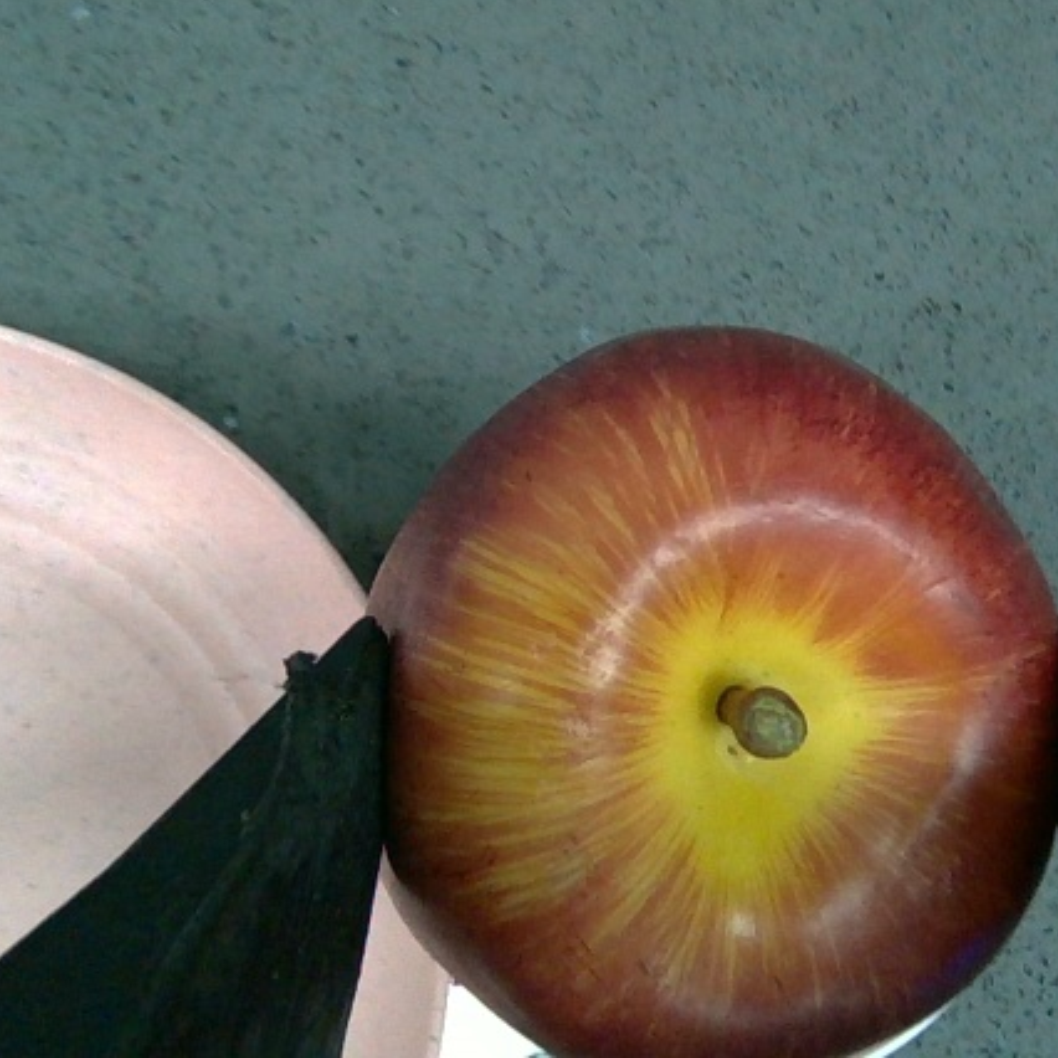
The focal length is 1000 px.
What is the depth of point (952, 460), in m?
0.10
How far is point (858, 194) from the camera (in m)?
0.29
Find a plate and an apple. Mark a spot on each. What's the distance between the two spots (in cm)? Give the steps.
Plate: pixel (73, 587), depth: about 19.1 cm
Apple: pixel (711, 609), depth: about 8.9 cm
Difference across the image: about 11.4 cm
Depth difference = 19.1 - 8.9 = 10.2 cm
Distance = sqrt(difference across the image^2 + depth difference^2) = sqrt(11.4^2 + 10.2^2) = 15.3 cm
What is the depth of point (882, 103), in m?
0.30
